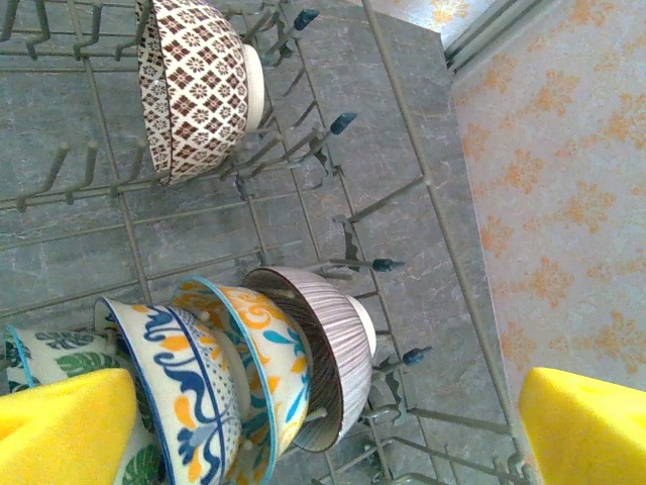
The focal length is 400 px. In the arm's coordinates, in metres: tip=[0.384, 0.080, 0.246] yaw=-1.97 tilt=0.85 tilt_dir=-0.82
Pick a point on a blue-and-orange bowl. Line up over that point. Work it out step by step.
Blue-and-orange bowl: pixel (178, 385)
Spot straight below the gripper: (232, 376)
Error right in the picture ≈ -0.026 m
Error up in the picture ≈ -0.003 m
Picture right, in the arm's axes = (cos(yaw), sin(yaw)) = (cos(-1.97), sin(-1.97)) = (-0.389, -0.921)
Picture up, in the arm's axes = (-sin(yaw), cos(yaw)) = (0.921, -0.389)
Move = error right × picture right + error up × picture up = -0.026 × (-0.389, -0.921) + (-0.003) × (0.921, -0.389) = (0.007, 0.025) m
New position = tip + move = (0.384, 0.080) + (0.007, 0.025) = (0.391, 0.105) m
Length of the move = √(0.007² + 0.025²) = 0.026 m
Lined up to begin with (within 0.02 m)? 0.026 ≥ 0.02, so no
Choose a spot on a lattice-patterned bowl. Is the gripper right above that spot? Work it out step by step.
Lattice-patterned bowl: pixel (197, 85)
Spot straight below the gripper: (232, 376)
Error right in the picture ≈ -0.032 m
Error up in the picture ≈ 0.137 m
Picture right, in the arm's axes = (cos(yaw), sin(yaw)) = (cos(-1.97), sin(-1.97)) = (-0.389, -0.921)
Picture up, in the arm's axes = (-sin(yaw), cos(yaw)) = (0.921, -0.389)
Move = error right × picture right + error up × picture up = -0.032 × (-0.389, -0.921) + 0.137 × (0.921, -0.389) = (0.139, -0.024) m
New position = tip + move = (0.384, 0.080) + (0.139, -0.024) = (0.523, 0.056) m
Length of the move = √(0.139² + (-0.024)²) = 0.141 m
Lined up (within 0.02 m)? 0.141 ≥ 0.02, so no
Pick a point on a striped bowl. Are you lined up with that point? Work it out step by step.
Striped bowl: pixel (328, 338)
Spot straight below the gripper: (232, 376)
Error right in the picture ≈ 0.043 m
Error up in the picture ≈ 0.017 m
Picture right, in the arm's axes = (cos(yaw), sin(yaw)) = (cos(-1.97), sin(-1.97)) = (-0.389, -0.921)
Picture up, in the arm's axes = (-sin(yaw), cos(yaw)) = (0.921, -0.389)
Move = error right × picture right + error up × picture up = 0.043 × (-0.389, -0.921) + 0.017 × (0.921, -0.389) = (-0.001, -0.046) m
New position = tip + move = (0.384, 0.080) + (-0.001, -0.046) = (0.383, 0.034) m
Length of the move = √((-0.001)² + (-0.046)²) = 0.046 m
Lined up (within 0.02 m)? 0.046 ≥ 0.02, so no
